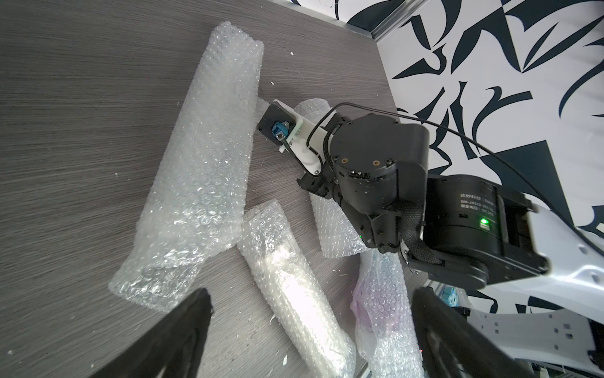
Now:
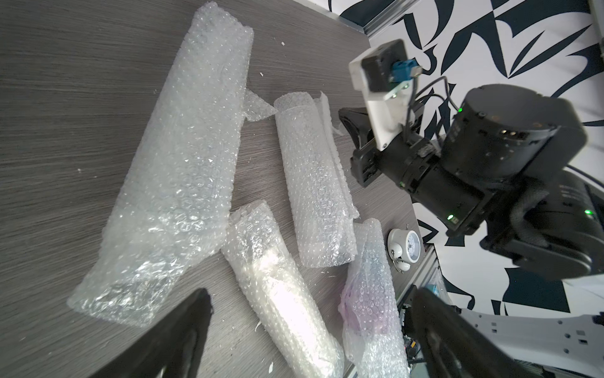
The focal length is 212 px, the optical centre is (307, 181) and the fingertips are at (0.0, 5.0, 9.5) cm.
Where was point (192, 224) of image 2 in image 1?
[211, 218]
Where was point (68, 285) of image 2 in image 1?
[108, 273]
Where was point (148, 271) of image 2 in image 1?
[174, 258]
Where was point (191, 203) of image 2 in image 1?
[209, 199]
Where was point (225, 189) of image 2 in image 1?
[239, 188]
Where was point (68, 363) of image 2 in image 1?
[108, 341]
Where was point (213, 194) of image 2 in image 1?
[229, 192]
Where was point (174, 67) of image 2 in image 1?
[194, 81]
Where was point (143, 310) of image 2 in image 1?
[170, 298]
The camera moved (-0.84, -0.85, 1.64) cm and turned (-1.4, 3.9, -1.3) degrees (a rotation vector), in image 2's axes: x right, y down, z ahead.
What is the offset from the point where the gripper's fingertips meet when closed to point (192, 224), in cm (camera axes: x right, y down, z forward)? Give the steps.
Same point in image 1: (211, 218)
Lens distortion: small
With the camera's turn undone = (211, 218) rotated by (1.4, -3.9, 1.3) degrees = (193, 211)
Shift in y = 211 - 224 = -13 px
Pixels from centre = 211 - 181 = 30 px
Depth = (focal length · move down - pixels from centre · move ahead) / shift = (212 · (-0.85) - 30 · 1.64) / (-13) = (-180.2 - 49.2) / (-13) = -229.4 / (-13) = 17.6 cm
Right of the camera ≈ -9.6 cm
Down from the camera ≈ 3.4 cm
From the fingertips = (right, down, depth) - fingertips = (-9.6, 3.4, 17.6) - (0.0, 5.0, 9.5) = (-9.6, -1.6, 8.1) cm
Between the fingers? no
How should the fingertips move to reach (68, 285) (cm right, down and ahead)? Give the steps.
Same point in image 1: (108, 273)
Lens distortion: small
With the camera's turn undone = (108, 273) rotated by (1.4, -3.9, 1.3) degrees = (79, 268)
Shift in y = 268 - 285 = -17 px
Pixels from centre = 268 - 181 = 87 px
Depth = (focal length · move down - pixels from centre · move ahead) / shift = (212 · (-0.85) - 87 · 1.64) / (-17) = (-180.2 - 142.68) / (-17) = -322.88 / (-17) = 19.0 cm
Right of the camera ≈ -21.6 cm
Down from the camera ≈ 8.7 cm
From the fingertips = (right, down, depth) - fingertips = (-21.6, 8.7, 19.0) - (0.0, 5.0, 9.5) = (-21.6, 3.7, 9.5) cm
Between the fingers? no
